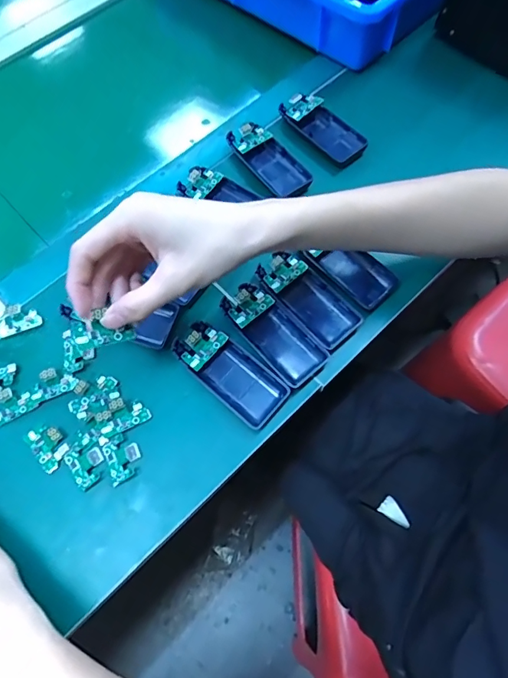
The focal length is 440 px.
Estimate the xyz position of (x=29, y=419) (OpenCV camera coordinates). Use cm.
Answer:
(-18.9, 6.7, 37.4)

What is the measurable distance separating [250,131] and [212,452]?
0.331 m

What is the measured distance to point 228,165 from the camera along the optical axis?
0.471 meters

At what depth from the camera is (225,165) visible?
0.471 meters

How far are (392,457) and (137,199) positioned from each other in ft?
1.195

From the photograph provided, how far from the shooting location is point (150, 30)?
0.618m

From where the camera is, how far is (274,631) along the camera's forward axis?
96.0 centimetres

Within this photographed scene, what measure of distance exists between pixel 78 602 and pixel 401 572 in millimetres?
295

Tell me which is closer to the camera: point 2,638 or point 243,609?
point 2,638

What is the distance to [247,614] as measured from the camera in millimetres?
980

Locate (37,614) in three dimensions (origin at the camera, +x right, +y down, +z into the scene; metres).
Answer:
(-0.141, 0.179, 0.292)

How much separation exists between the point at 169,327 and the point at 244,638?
0.867m

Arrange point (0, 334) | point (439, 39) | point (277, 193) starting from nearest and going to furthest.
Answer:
point (0, 334) → point (277, 193) → point (439, 39)

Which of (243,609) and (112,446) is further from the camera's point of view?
(243,609)

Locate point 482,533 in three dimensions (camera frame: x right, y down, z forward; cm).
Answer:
(19.5, 16.5, 38.2)

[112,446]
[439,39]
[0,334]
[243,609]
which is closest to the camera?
[112,446]

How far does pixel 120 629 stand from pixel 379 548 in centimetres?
78.9

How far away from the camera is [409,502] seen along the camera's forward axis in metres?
0.465

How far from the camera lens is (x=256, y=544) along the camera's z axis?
1.032 meters

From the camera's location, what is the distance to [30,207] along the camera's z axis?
18.82 inches

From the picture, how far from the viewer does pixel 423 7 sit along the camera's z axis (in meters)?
0.539

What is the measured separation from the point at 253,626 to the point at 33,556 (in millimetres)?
796
